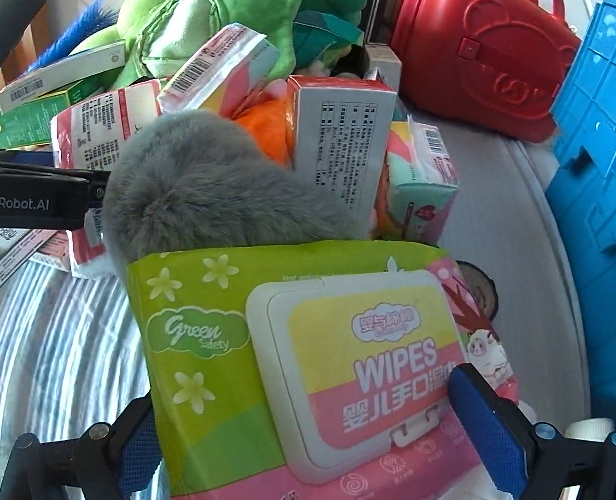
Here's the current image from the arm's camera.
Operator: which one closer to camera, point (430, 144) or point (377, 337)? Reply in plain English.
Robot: Of point (430, 144) and point (377, 337), the lower depth value goes to point (377, 337).
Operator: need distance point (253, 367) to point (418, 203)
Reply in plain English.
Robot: The direct distance between point (253, 367) and point (418, 203) works out to 0.142 m.
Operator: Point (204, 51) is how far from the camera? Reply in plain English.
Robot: By my estimate, point (204, 51) is 0.150 m from the camera.
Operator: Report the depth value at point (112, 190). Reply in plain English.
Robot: Seen from the camera, point (112, 190) lies at a depth of 0.099 m.
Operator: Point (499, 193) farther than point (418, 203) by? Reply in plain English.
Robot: Behind point (418, 203), at a greater camera distance, sits point (499, 193), by 0.123 m.
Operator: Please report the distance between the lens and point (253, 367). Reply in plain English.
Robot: The estimated depth of point (253, 367) from the camera is 0.076 m.
